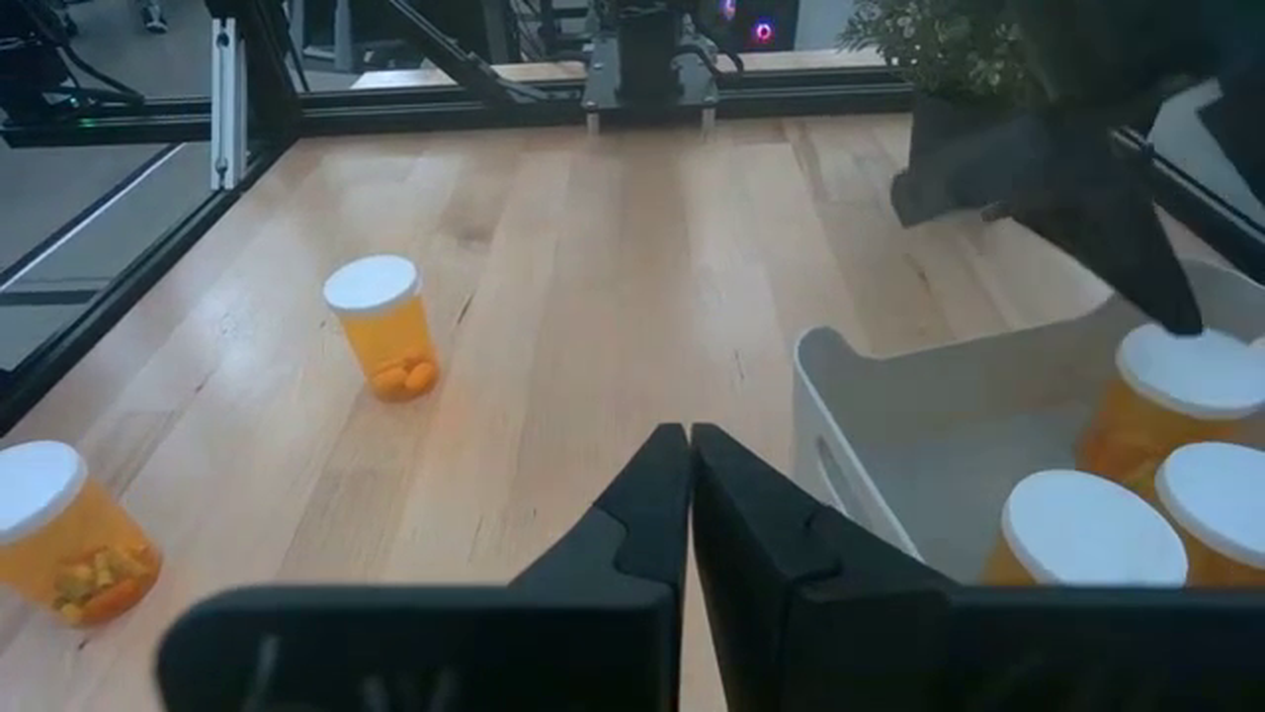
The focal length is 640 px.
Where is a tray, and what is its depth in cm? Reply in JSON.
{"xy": [929, 426], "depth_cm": 30.3}
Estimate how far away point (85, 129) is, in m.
0.63
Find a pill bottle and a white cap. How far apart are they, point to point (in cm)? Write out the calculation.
Pill bottle: pixel (376, 285), depth ≈ 31.5 cm
White cap: pixel (1092, 536), depth ≈ 18.6 cm
Difference in the image plane ≈ 27.6 cm
Depth difference = 31.5 − 18.6 = 12.9 cm
Straight-line distance = √(difference in the image plane² + depth difference²) = √(27.6² + 12.9²) = 30.5 cm
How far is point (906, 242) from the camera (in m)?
0.43
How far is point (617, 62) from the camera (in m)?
0.64
